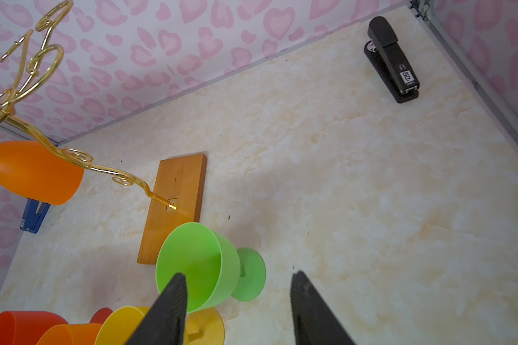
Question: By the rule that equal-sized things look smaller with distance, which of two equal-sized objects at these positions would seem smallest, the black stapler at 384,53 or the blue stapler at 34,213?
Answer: the blue stapler

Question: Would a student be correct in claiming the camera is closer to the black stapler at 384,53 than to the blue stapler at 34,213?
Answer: yes

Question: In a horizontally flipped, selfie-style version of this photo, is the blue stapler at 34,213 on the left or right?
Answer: right

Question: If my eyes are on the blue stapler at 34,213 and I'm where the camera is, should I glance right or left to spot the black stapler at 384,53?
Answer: right

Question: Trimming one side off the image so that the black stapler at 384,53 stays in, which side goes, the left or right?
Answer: left

